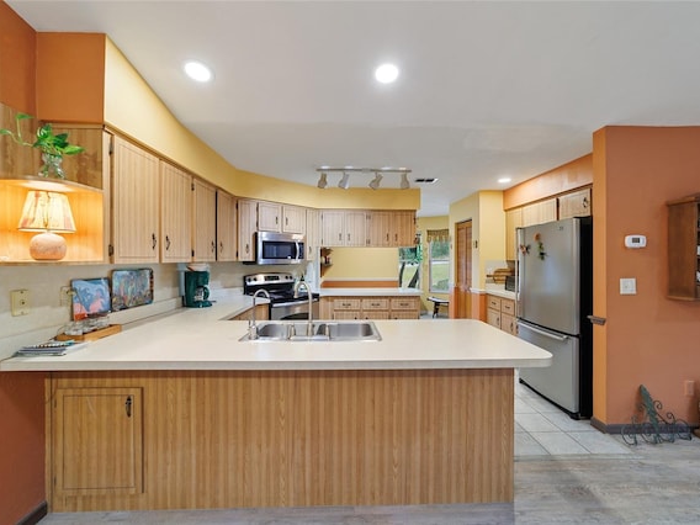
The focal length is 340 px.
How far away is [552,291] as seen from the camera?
10.5 ft

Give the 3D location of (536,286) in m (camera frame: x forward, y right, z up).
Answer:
(3.42, 1.90, -0.24)

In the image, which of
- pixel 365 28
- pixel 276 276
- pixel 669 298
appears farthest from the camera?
pixel 276 276

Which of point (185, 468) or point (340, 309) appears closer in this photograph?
point (185, 468)

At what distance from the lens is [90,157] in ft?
5.92

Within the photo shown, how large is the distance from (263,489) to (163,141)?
7.51 feet

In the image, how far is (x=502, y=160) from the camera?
3.64 metres

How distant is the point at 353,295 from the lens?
5.02 meters

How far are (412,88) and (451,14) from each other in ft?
2.01

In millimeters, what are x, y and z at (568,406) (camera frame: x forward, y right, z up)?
(2995, 1946, -1276)

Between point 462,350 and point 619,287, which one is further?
point 619,287

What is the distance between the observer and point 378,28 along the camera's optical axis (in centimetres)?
164

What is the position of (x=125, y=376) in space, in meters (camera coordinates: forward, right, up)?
(1.84, -1.21, -0.61)

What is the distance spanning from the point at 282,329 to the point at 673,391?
312 centimetres

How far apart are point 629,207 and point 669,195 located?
0.34 meters

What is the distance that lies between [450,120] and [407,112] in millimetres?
370

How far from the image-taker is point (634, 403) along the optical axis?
2.68m

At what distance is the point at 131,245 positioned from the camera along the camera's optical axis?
2068mm

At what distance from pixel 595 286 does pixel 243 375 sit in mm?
2819

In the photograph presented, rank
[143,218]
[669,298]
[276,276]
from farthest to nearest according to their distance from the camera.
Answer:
[276,276] → [669,298] → [143,218]

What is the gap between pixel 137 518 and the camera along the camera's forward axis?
5.97ft

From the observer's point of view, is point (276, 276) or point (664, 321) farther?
point (276, 276)

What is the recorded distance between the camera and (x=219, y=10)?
1554mm
